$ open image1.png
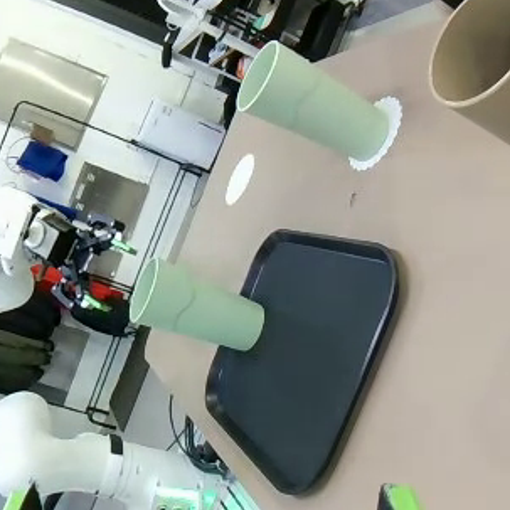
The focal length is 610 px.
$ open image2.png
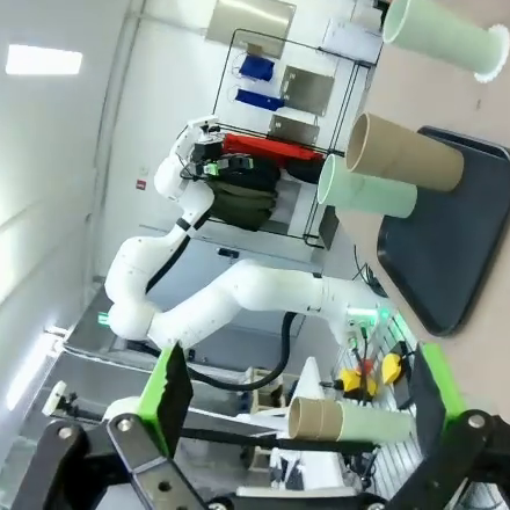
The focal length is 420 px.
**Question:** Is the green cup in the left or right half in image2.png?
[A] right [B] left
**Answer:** [A] right

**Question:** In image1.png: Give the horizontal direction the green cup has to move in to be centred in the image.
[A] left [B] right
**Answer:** [B] right

